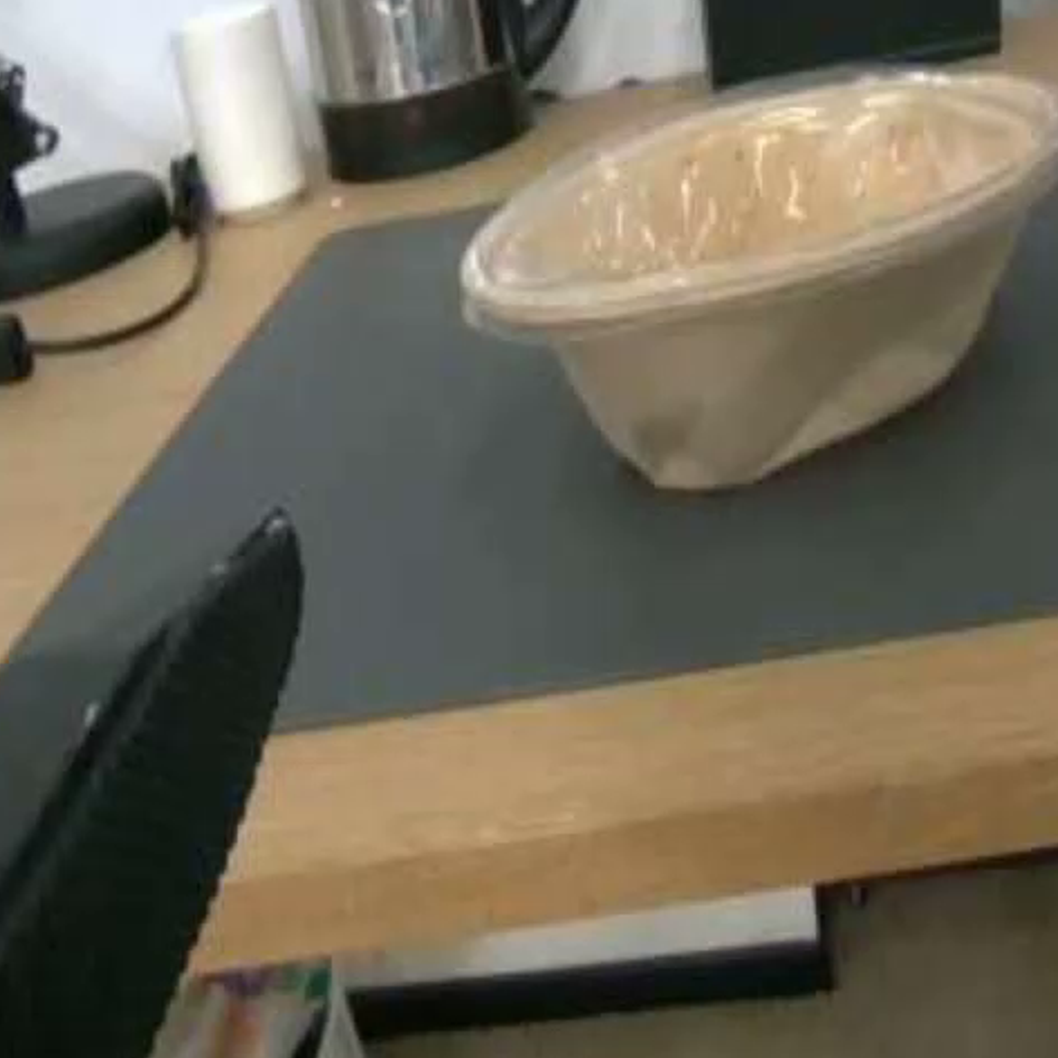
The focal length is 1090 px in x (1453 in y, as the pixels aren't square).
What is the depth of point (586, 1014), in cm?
116.2
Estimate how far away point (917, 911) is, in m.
1.20
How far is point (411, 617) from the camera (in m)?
0.32
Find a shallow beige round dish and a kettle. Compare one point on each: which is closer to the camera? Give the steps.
Shallow beige round dish: at (763, 274), depth ≈ 27.9 cm
Kettle: at (427, 43), depth ≈ 71.2 cm
Compare the depths: 27.9 < 71.2
Closer: shallow beige round dish
